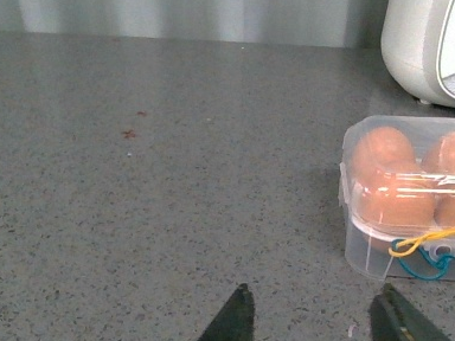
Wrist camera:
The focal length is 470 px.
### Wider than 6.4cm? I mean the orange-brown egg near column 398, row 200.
no

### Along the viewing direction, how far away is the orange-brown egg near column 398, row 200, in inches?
10in

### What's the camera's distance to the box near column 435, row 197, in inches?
10in

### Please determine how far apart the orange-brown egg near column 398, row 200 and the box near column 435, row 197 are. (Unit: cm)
2cm

